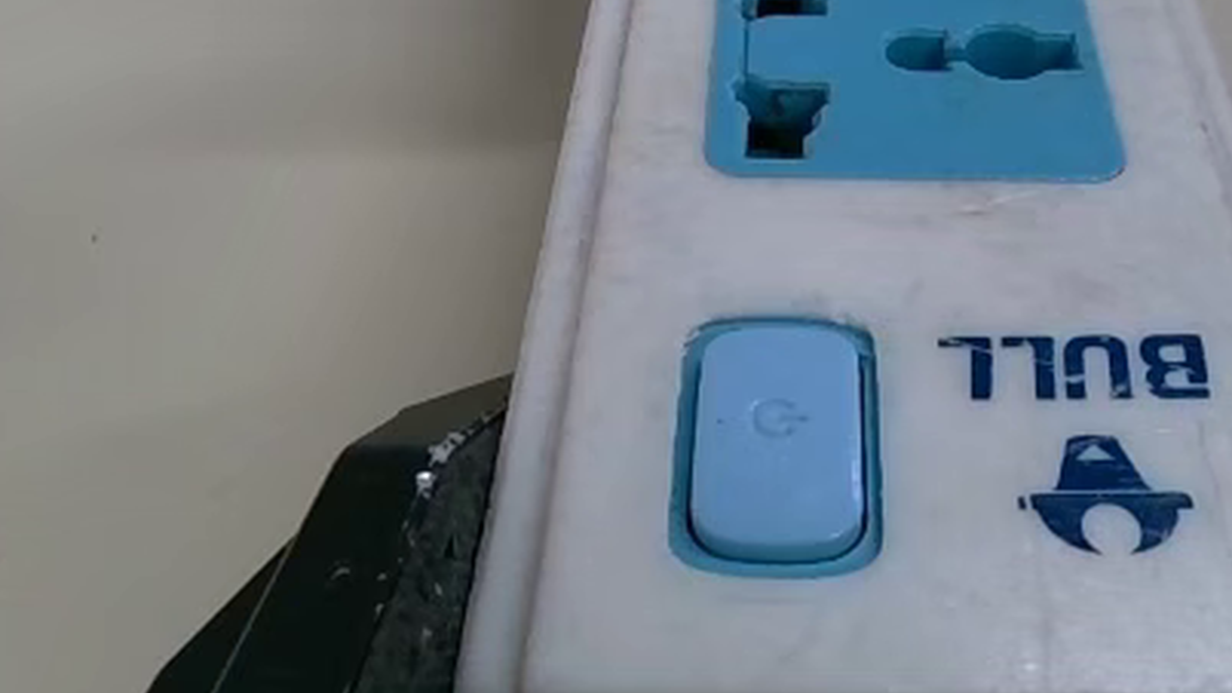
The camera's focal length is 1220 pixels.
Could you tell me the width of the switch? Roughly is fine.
10 mm

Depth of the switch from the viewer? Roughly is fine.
77 mm

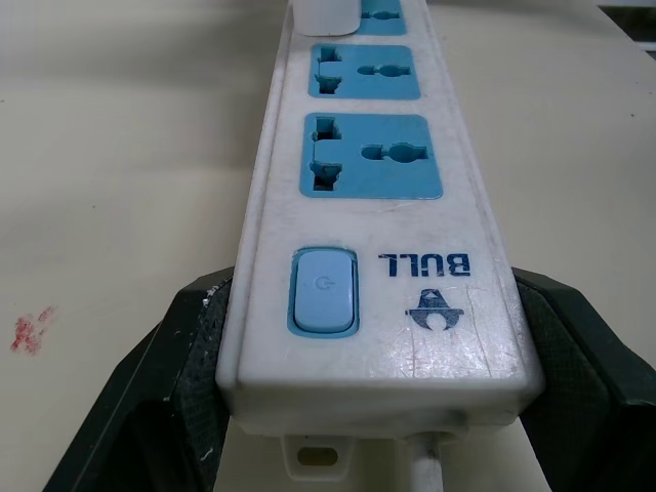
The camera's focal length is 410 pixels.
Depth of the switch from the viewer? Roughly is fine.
77 mm

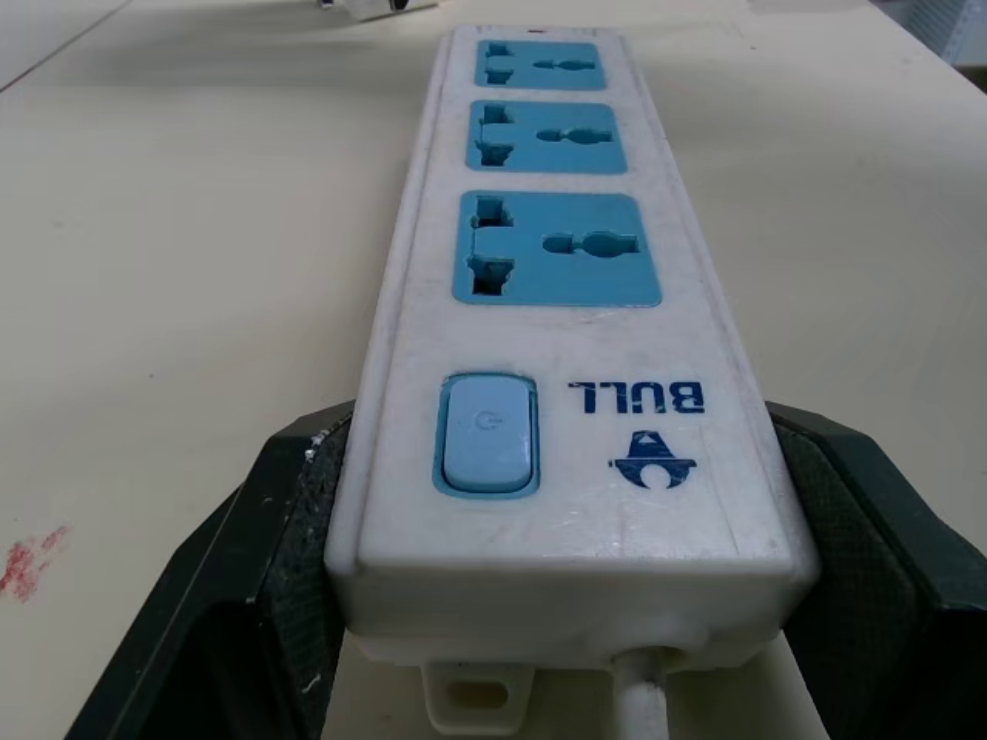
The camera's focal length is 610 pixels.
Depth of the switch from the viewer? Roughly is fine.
78 mm

